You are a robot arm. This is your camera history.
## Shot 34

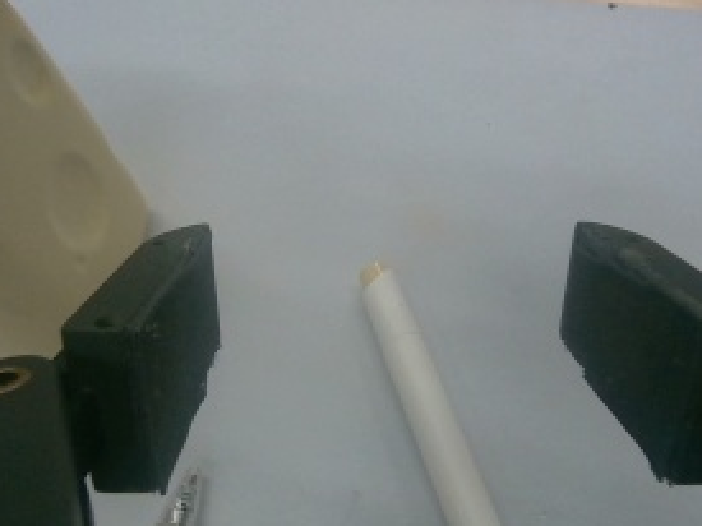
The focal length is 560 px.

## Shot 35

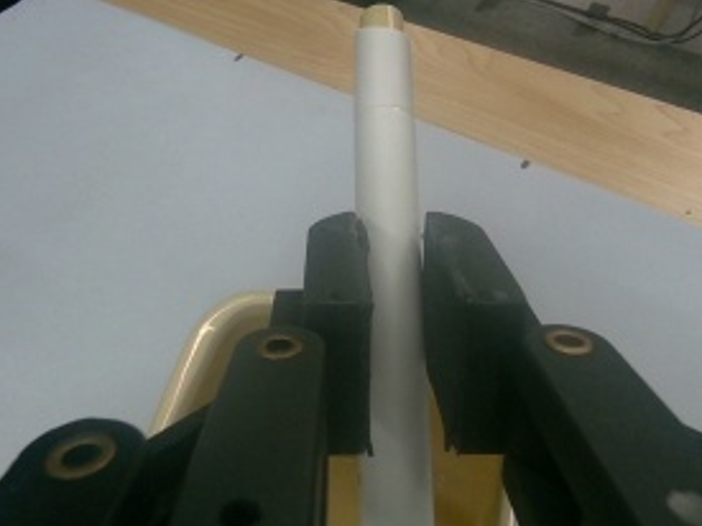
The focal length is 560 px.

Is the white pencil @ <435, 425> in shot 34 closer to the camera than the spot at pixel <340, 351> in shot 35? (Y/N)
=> N
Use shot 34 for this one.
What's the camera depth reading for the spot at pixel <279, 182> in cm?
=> 21.8 cm
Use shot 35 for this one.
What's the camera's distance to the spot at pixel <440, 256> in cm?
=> 9.1 cm
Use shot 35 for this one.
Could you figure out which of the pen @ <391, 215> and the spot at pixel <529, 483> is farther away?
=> the pen @ <391, 215>
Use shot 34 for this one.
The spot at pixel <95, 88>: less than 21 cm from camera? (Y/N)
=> N
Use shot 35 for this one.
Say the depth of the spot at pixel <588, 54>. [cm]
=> 133.0 cm
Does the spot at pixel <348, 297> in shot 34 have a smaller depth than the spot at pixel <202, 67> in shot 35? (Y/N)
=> Y
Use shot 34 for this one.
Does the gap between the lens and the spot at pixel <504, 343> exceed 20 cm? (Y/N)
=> N
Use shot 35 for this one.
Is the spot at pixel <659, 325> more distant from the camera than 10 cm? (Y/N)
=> Y
